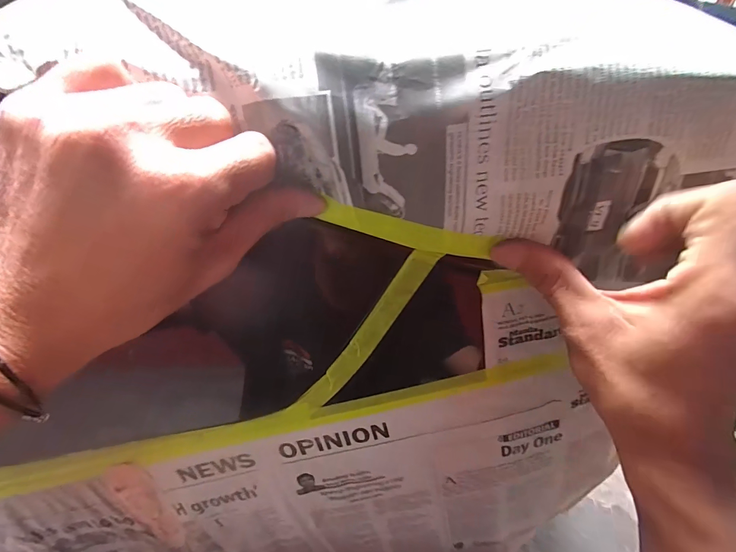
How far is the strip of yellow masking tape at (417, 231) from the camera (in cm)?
21.7
